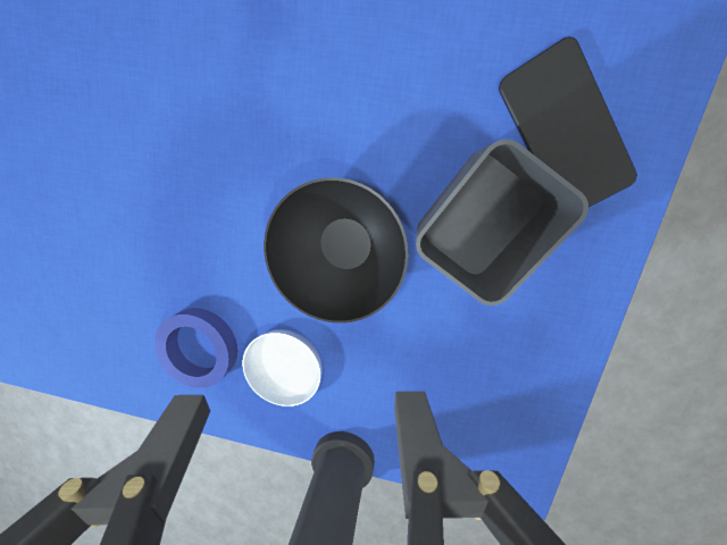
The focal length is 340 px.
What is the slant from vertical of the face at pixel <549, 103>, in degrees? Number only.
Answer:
90
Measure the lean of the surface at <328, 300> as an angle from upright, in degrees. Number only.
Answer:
36
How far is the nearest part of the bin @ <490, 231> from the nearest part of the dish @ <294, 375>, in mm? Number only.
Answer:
198
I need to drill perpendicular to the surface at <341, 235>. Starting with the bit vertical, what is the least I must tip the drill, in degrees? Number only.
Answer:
0
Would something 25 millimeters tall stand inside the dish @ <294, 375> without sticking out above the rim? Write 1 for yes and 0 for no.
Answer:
0
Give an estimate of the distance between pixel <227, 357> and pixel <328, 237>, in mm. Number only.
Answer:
214
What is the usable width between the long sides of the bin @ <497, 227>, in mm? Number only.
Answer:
90
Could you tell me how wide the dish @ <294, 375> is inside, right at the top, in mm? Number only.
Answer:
106
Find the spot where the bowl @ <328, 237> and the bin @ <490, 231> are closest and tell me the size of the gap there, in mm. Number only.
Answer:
10
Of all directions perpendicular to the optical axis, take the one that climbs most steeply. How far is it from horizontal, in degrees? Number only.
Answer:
18
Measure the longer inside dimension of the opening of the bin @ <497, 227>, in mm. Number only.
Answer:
112
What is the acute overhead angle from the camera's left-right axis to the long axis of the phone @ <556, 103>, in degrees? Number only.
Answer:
59
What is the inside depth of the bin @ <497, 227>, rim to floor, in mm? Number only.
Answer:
95
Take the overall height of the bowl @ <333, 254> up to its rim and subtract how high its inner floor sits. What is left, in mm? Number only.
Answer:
59
